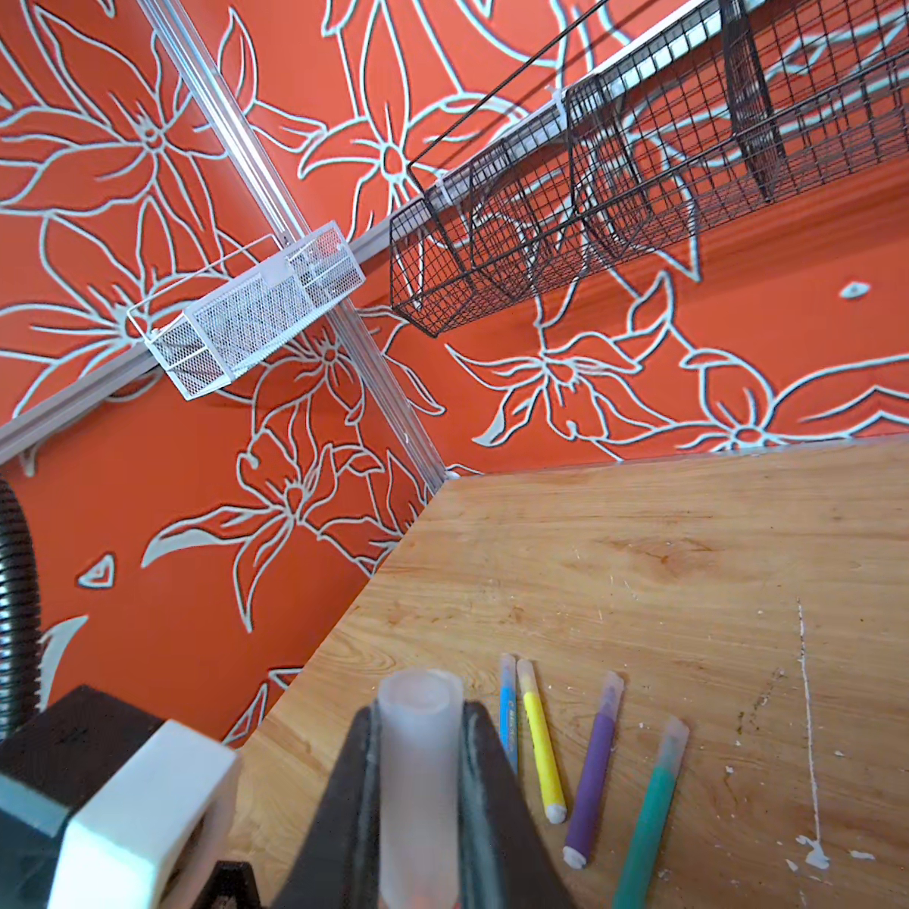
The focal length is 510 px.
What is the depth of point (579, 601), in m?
0.522
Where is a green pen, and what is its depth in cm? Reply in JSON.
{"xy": [642, 854], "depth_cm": 31.7}
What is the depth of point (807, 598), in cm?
40.0
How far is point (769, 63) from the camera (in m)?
0.405
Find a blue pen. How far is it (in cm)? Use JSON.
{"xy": [506, 657], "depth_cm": 49.9}
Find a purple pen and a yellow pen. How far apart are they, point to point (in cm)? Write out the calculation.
Purple pen: at (601, 736), depth ≈ 38.8 cm
Yellow pen: at (551, 790), depth ≈ 37.6 cm
Offset in the image plane ≈ 5.1 cm
Depth offset = 38.8 - 37.6 = 1.2 cm
Distance = sqrt(offset in the image plane^2 + depth offset^2) = sqrt(5.1^2 + 1.2^2) = 5.2 cm
